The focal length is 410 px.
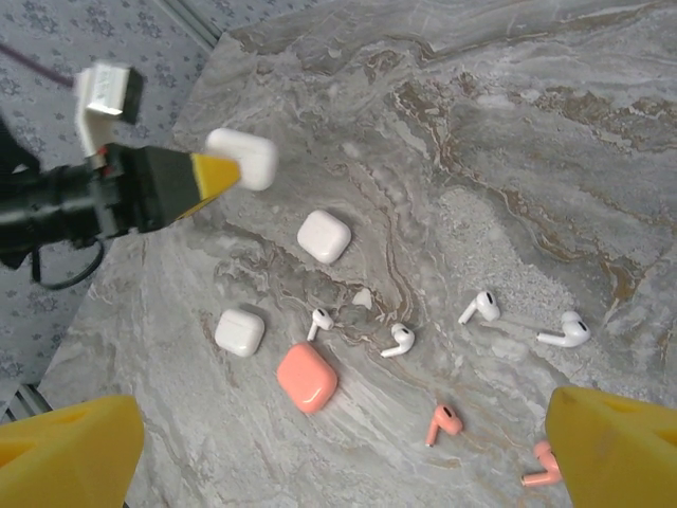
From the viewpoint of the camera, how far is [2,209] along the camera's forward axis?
0.292m

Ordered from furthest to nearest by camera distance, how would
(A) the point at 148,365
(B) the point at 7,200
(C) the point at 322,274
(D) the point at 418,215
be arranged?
(A) the point at 148,365 > (C) the point at 322,274 > (D) the point at 418,215 > (B) the point at 7,200

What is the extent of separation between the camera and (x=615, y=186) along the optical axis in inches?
11.68

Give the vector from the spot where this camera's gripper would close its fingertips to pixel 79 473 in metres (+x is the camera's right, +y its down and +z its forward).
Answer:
(-0.048, 0.004, -0.020)

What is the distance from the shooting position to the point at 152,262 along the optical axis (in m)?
0.603

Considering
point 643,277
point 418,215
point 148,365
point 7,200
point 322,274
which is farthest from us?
point 148,365

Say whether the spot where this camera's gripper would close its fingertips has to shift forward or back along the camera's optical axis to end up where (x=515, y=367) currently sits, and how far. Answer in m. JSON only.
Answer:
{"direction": "forward", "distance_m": 0.193}

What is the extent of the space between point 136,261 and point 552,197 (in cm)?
57.2

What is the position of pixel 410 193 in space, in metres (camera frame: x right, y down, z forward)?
(0.067, -0.058, 0.396)

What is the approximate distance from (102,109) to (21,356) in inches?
23.26

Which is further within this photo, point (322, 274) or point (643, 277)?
point (322, 274)

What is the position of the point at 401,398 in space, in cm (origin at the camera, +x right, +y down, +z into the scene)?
(4.8, 11.4, 32.3)

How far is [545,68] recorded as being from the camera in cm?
36.6

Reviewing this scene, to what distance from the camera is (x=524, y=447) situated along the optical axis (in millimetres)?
266

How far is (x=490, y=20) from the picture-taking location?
42.5 centimetres

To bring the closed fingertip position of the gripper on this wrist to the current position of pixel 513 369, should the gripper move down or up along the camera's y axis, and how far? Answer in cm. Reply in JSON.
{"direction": "down", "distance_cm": 4.6}

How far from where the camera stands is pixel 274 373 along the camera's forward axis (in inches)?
15.82

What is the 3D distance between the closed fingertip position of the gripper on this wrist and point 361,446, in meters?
0.259

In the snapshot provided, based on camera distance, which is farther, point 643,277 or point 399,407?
point 399,407

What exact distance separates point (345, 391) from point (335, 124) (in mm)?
308

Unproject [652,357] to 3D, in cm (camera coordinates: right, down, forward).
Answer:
(18.9, 6.3, 24.8)

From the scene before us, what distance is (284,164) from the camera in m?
0.522

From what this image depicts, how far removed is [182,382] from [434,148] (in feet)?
1.229

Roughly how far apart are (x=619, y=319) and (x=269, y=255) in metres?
0.336

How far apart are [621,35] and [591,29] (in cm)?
2.6

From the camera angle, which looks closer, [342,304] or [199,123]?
[342,304]

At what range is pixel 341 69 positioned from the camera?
1.747ft
